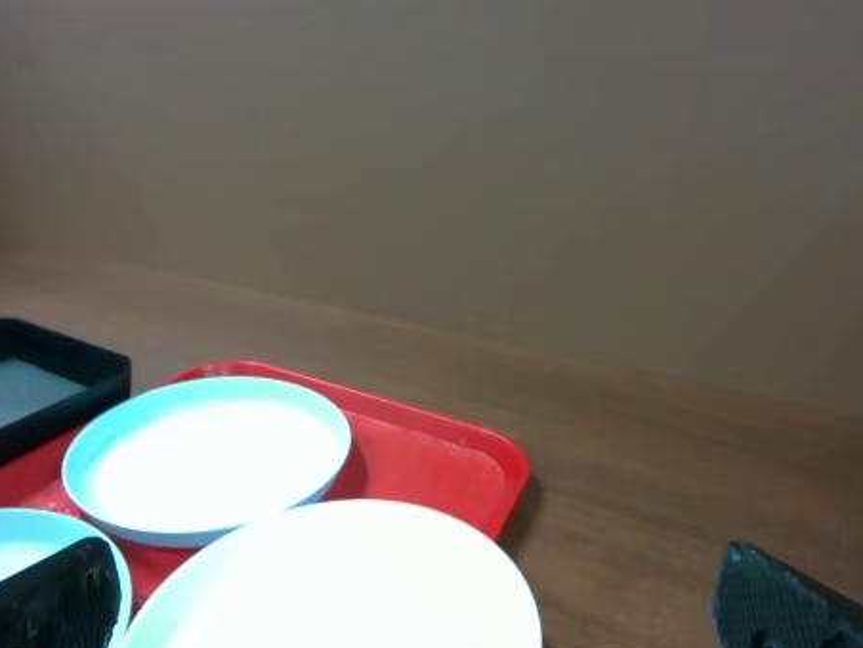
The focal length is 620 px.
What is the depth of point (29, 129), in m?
0.827
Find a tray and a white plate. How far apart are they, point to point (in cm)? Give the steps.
Tray: pixel (33, 381), depth ~ 51.4 cm
White plate: pixel (356, 593), depth ~ 32.3 cm
Offset in the image plane ~ 30.5 cm
Depth offset = 51.4 - 32.3 = 19.1 cm
Distance = sqrt(offset in the image plane**2 + depth offset**2) = sqrt(30.5**2 + 19.1**2) = 36.0 cm
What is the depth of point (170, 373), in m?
0.547
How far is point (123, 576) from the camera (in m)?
0.322
